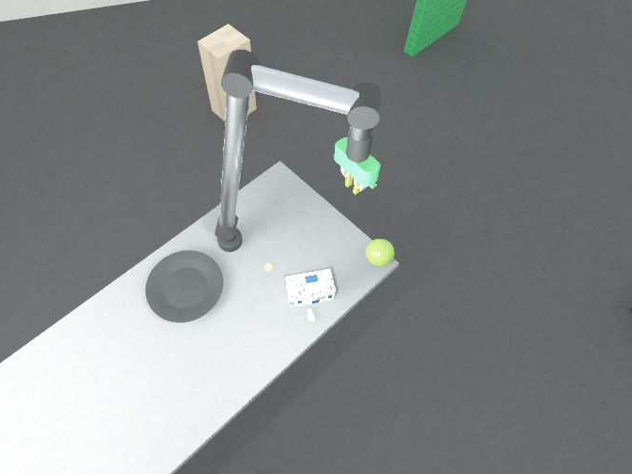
The box seen at (309, 288) lies at roughly 1.21 meters from the camera.
The vector from the box seen at (309, 288) to the plate seen at (183, 286) has a length of 0.37 meters.
The straight-line distance between the spot at pixel (232, 183) and the spot at pixel (183, 212) is 1.43 meters.
Comparing the spot at pixel (183, 212) and the plate seen at (183, 286), the smaller distance from the camera belongs to the plate seen at (183, 286).
